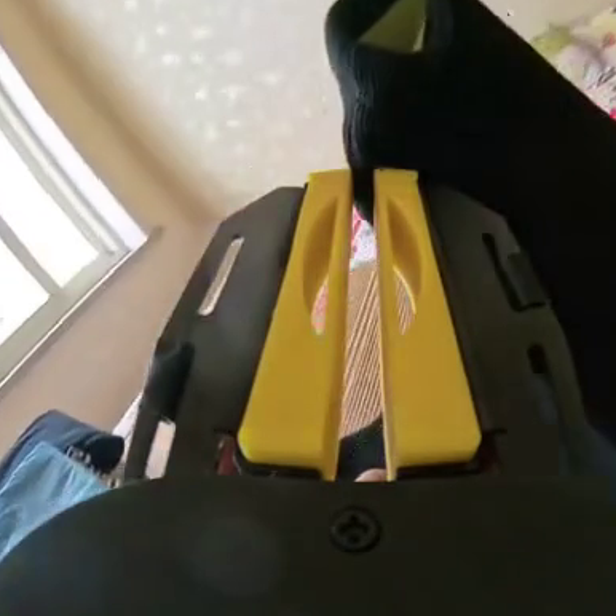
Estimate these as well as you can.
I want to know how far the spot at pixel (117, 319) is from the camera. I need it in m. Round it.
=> Approximately 2.2m
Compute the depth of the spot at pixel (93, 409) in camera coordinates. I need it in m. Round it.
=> Approximately 2.0m
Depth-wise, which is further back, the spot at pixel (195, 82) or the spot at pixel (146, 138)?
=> The spot at pixel (146, 138)
